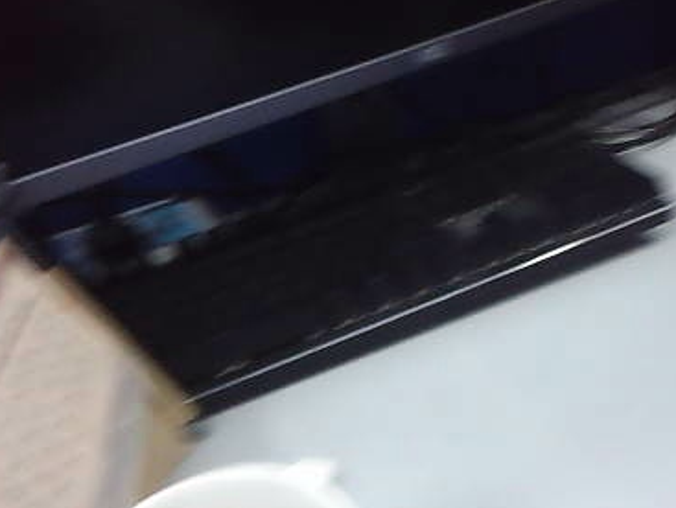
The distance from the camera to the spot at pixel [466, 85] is 67.6 cm.
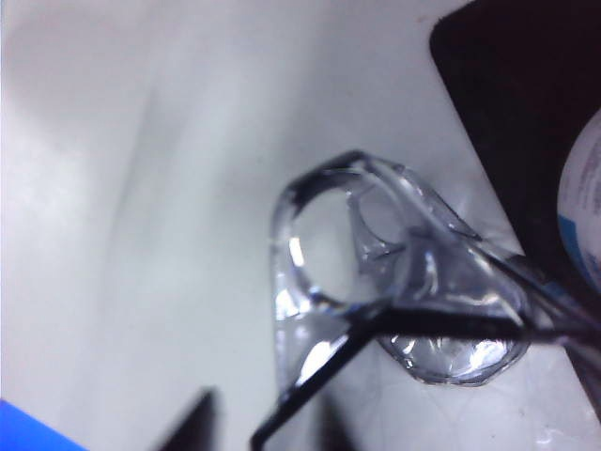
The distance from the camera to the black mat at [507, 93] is 14.4 cm.
